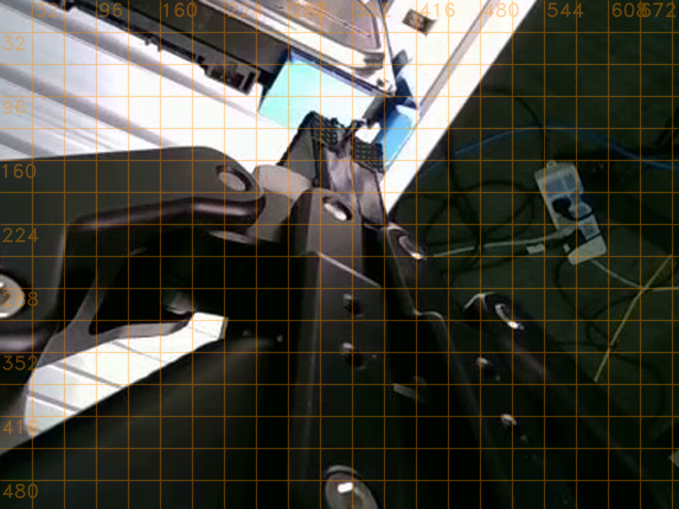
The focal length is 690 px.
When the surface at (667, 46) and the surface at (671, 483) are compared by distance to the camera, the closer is the surface at (671, 483).
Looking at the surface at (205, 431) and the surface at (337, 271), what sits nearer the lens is the surface at (205, 431).
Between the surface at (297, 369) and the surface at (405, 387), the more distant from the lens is the surface at (405, 387).
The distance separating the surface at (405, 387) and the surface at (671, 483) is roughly 0.038 metres.
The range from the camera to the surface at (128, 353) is 0.467 metres.
